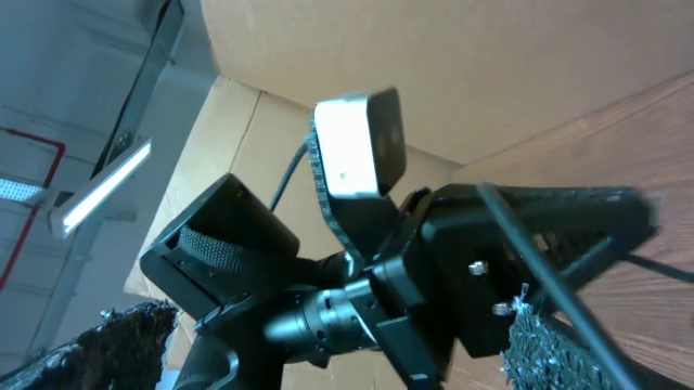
[request] distance camera the surface at (442, 196)
Give it in mm. Answer in a sentence.
[reply] In this image, the depth of the surface at (442, 196) is roughly 167 mm.
[request] Distance, the surface at (442, 196) to the surface at (156, 142)? Give it in mm. Answer in a sentence.
[reply] Taking depth into account, the surface at (442, 196) and the surface at (156, 142) are 3787 mm apart.
[request] camera to the surface at (200, 130) distance pls
Give it in mm. Answer in a sentence.
[reply] The surface at (200, 130) sits 1054 mm from the camera.
[request] Find the distance between the surface at (357, 160) and the surface at (200, 130). Give it in mm. Answer in a sentence.
[reply] Measured in 3D, the distance from the surface at (357, 160) to the surface at (200, 130) is 1028 mm.
[request] Which is nearer to the camera, would you say: the surface at (35, 50) or the surface at (670, 168)? Answer in a sentence.
[reply] Checking the surface at (35, 50) against the surface at (670, 168), the one with less depth is the surface at (670, 168).
